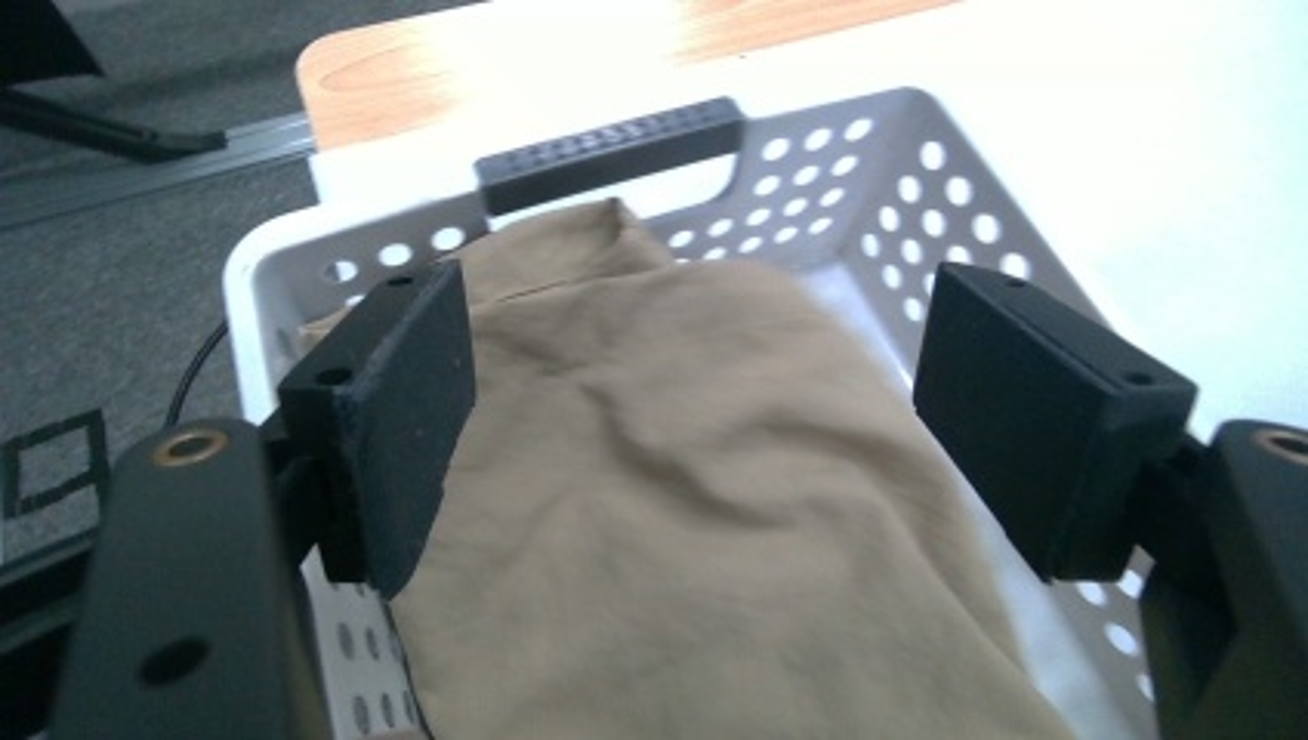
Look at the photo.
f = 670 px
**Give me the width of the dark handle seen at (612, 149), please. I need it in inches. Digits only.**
0.6

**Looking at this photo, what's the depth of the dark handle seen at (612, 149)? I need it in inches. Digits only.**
7.2

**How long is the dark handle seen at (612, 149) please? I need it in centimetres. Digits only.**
7.7

